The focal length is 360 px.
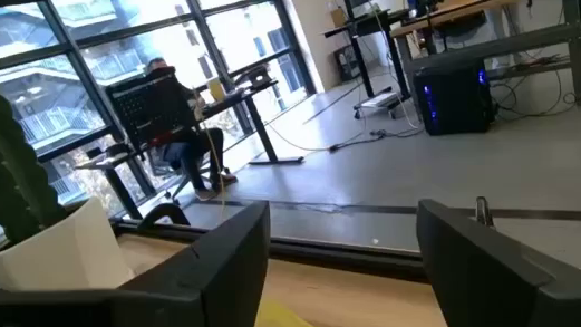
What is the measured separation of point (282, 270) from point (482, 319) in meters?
0.39

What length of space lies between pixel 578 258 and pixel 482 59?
171.5 cm

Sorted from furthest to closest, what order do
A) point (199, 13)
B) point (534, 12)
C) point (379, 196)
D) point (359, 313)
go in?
1. point (199, 13)
2. point (534, 12)
3. point (379, 196)
4. point (359, 313)

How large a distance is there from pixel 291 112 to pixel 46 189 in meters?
4.81

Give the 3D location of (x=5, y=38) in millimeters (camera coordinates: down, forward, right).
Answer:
(-1048, 3119, -2386)

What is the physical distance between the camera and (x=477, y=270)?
0.07 m

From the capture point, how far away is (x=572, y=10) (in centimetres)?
245.3

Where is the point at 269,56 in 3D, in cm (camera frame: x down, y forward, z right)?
(-147.7, 497.3, -28.4)

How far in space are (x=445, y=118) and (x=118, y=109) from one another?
2281 millimetres

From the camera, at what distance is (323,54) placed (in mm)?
5232

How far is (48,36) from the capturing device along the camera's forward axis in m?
3.30

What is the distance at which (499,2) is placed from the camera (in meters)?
2.23

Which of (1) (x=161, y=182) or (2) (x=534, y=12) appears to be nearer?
(2) (x=534, y=12)

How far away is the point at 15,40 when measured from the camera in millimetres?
3162

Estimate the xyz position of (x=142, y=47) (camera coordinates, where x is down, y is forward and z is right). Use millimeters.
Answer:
(-1223, 3856, -1555)

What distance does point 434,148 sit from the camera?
2481 mm

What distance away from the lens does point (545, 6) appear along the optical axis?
8.956 ft

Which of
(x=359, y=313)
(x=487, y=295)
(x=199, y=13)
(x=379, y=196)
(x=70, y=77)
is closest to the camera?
(x=487, y=295)

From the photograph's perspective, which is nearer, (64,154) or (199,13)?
(64,154)

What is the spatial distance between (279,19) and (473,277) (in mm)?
5432

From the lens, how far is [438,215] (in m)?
0.09

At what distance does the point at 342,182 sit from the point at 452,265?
2.48 m

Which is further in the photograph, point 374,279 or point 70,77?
point 70,77
